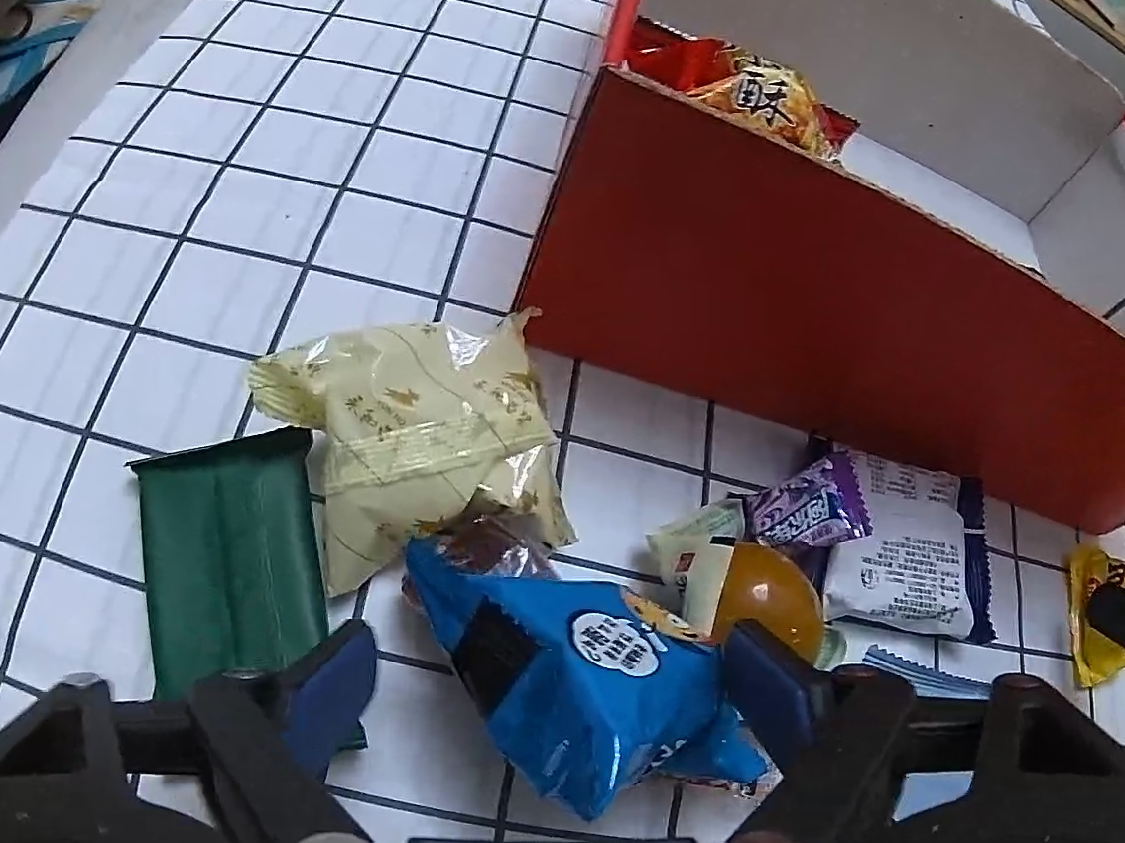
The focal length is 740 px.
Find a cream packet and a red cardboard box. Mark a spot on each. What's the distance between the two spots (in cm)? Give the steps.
Cream packet: at (431, 440), depth ~ 18.1 cm
Red cardboard box: at (816, 301), depth ~ 18.9 cm
Difference in the image plane ~ 10.8 cm
Depth difference = 18.9 - 18.1 = 0.8 cm
Distance = sqrt(difference in the image plane**2 + depth difference**2) = sqrt(10.8**2 + 0.8**2) = 10.8 cm
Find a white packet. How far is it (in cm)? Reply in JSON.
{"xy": [906, 547], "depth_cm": 22.4}
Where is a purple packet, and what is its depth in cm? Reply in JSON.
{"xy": [812, 505], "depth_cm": 21.4}
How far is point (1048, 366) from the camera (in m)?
0.182
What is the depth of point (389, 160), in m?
0.261
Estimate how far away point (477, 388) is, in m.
0.188
